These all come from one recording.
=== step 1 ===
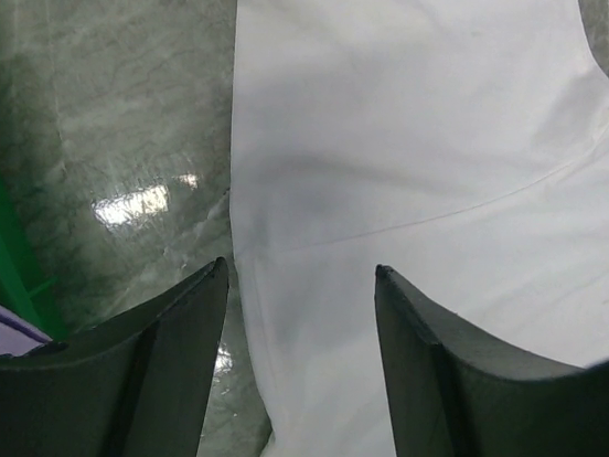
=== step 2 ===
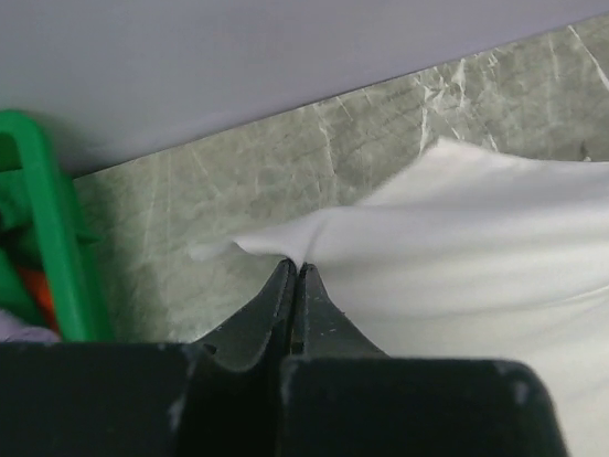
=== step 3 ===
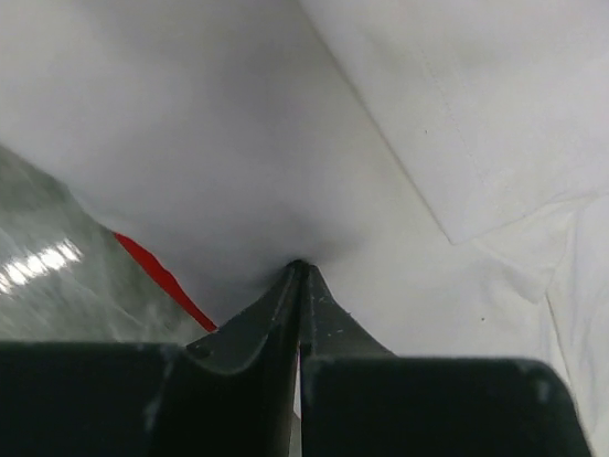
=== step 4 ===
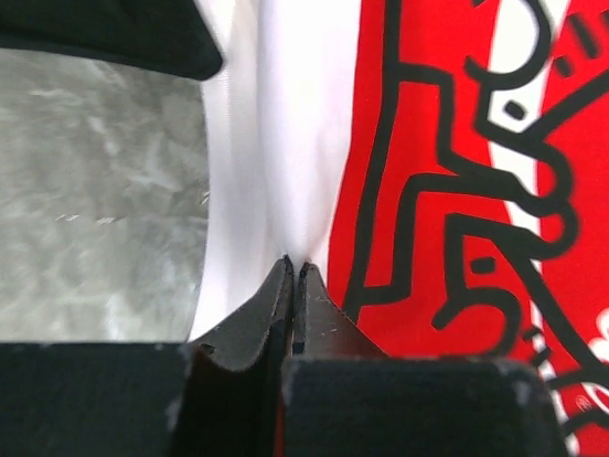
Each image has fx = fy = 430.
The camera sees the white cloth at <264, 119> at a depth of 16.8 cm.
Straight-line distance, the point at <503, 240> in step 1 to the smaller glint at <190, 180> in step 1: 18.8 cm.
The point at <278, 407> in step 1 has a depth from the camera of 24.9 cm.
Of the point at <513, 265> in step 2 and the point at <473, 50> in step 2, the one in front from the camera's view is the point at <513, 265> in step 2.
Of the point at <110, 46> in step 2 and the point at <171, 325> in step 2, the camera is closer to the point at <110, 46> in step 2.
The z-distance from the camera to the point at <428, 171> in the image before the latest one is 14.7 cm.
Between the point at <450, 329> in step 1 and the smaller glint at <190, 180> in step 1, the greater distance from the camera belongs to the smaller glint at <190, 180> in step 1.
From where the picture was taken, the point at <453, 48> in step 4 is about 17.3 cm away.
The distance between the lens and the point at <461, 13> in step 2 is 25.7 cm.
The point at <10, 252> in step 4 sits 18.9 cm from the camera.
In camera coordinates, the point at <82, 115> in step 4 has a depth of 18.1 cm.
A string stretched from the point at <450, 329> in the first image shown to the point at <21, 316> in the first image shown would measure 15.0 cm.
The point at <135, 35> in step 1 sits 20.9 cm from the camera.
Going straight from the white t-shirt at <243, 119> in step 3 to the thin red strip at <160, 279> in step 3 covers 5.5 cm.
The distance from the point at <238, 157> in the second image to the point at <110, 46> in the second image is 10.0 cm.
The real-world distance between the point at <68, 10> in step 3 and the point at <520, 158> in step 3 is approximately 14.3 cm.
